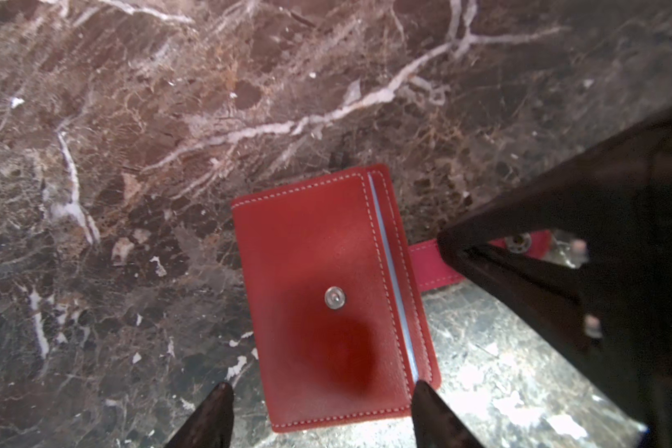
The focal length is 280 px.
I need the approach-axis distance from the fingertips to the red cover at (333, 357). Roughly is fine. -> 26 millimetres.
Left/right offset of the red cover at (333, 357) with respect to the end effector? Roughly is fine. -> 6 millimetres right.
